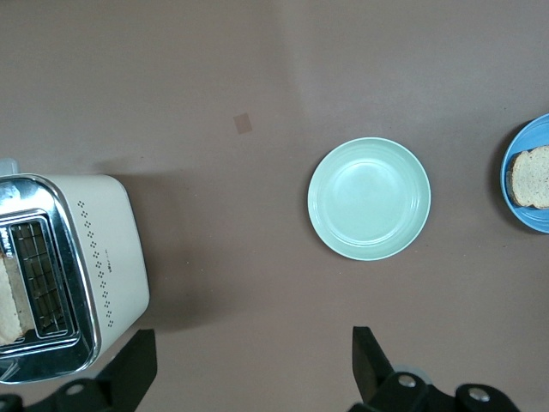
### Sliding the toaster straight sideways out of the frame, which way is the longer trip, left or right?
Right.

### Suppose the arm on whichever side of the frame is closer handles the toaster. Is that the right-side arm?
No.

